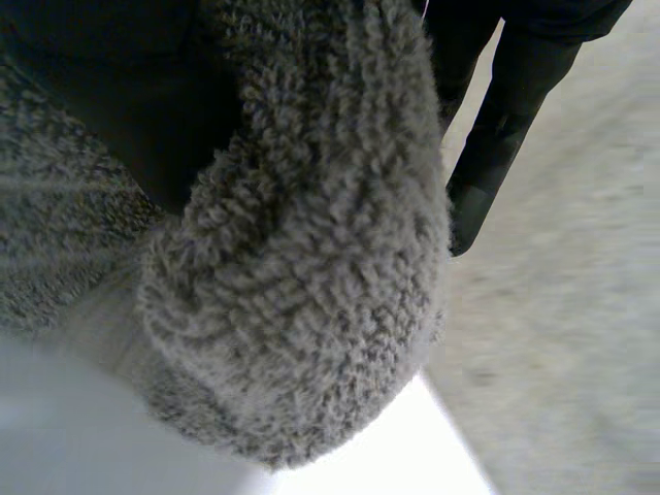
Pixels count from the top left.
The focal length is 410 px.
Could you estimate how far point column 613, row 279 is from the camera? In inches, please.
20.5 inches
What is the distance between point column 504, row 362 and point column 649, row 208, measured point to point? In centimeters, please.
27.4 centimeters
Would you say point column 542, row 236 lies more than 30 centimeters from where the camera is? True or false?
True
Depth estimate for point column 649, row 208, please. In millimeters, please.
524 millimeters
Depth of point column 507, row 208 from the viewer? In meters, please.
0.603 meters
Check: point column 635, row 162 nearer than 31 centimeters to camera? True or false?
False
